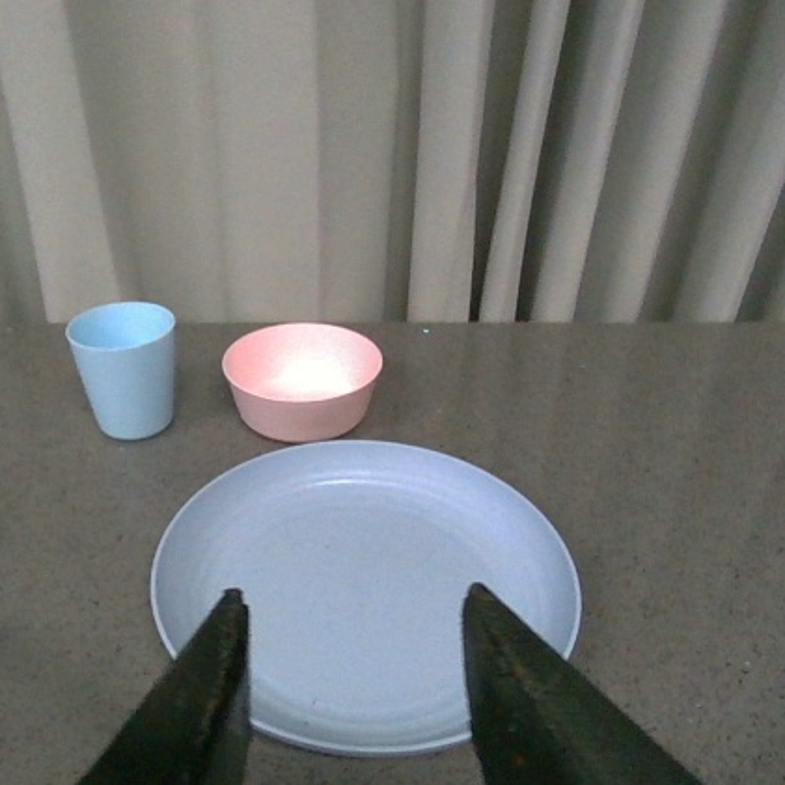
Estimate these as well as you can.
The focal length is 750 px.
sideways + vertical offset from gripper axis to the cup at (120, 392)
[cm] It's 13.0 cm to the left and 16.1 cm down in the gripper's frame.
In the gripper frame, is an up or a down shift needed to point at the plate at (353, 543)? Shift down.
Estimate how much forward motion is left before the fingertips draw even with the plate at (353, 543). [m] It's 0.276 m.
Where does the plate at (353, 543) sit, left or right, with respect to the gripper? Should be right.
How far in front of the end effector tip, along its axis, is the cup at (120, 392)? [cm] 38.9 cm or so.
